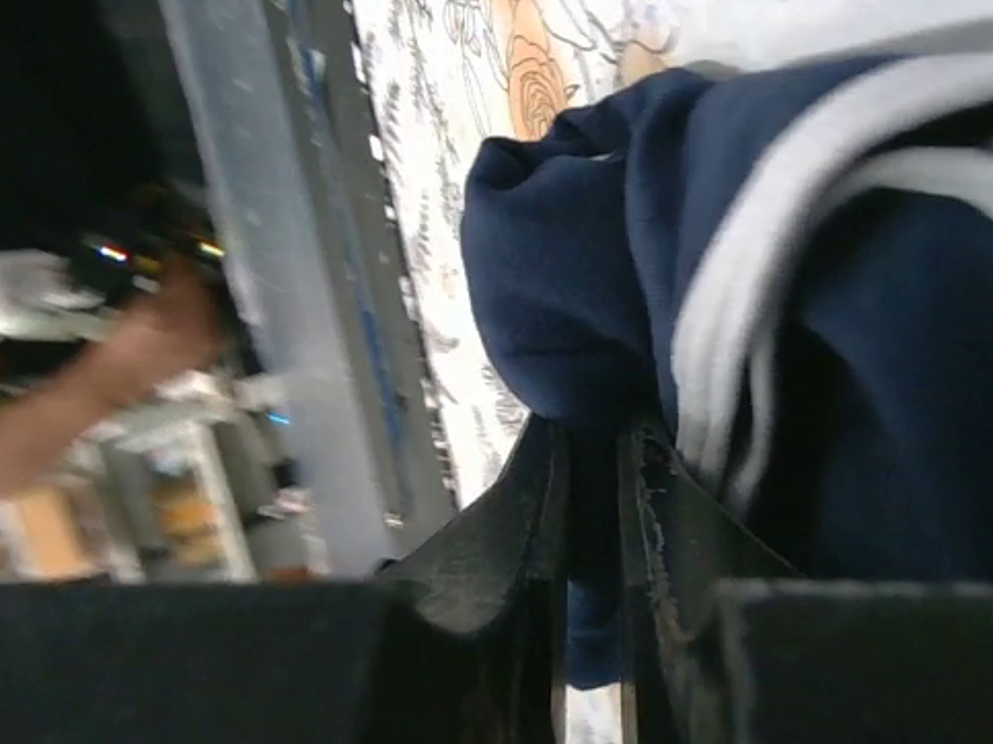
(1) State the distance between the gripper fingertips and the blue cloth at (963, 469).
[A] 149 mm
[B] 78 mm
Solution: [B]
